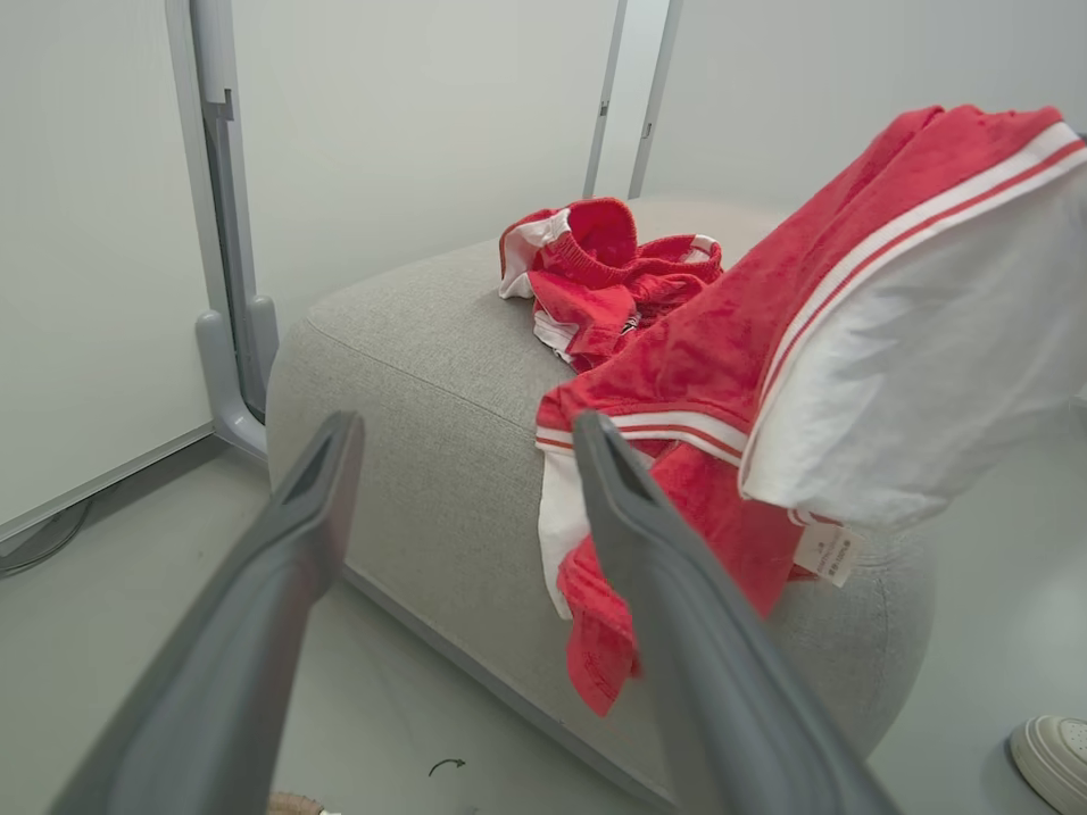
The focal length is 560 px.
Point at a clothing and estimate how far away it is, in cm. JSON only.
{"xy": [822, 396], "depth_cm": 19.2}
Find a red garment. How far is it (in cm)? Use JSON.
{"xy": [681, 387], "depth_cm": 27.9}
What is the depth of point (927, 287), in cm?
18.0
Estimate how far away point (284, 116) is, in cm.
71.6
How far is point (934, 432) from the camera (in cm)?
19.3
